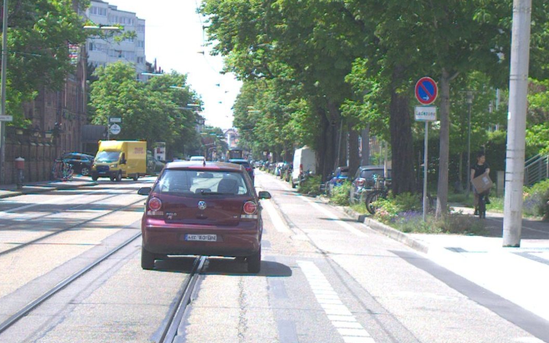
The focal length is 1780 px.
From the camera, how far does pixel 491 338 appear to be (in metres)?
16.0

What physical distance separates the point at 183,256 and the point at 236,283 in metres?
1.75

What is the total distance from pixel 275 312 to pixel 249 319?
0.98m

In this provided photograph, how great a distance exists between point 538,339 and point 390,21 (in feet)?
86.9

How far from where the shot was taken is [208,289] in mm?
20201

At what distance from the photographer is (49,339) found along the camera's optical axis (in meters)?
14.5

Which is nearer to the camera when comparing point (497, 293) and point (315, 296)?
point (315, 296)

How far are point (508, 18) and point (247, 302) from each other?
816 inches

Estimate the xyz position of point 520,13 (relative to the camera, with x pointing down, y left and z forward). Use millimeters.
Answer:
(-3388, -5294, 38601)

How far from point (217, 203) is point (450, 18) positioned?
17488mm

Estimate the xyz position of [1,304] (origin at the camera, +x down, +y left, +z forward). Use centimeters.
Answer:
(133, 273, 1767)

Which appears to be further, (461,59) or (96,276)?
(461,59)

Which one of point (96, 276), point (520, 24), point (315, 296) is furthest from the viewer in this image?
point (520, 24)

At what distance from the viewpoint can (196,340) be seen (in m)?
15.1

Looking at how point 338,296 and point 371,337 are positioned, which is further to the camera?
point 338,296

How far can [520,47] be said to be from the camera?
3853 centimetres

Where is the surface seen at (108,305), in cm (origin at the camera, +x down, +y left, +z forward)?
(134, 167, 1789)

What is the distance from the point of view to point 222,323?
16.4 metres

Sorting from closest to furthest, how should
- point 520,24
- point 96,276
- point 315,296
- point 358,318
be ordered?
point 358,318 → point 315,296 → point 96,276 → point 520,24

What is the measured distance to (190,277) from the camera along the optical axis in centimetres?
2252

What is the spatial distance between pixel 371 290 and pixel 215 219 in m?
2.53

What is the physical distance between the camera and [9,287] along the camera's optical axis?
20.0m

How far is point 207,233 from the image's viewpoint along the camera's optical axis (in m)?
22.7
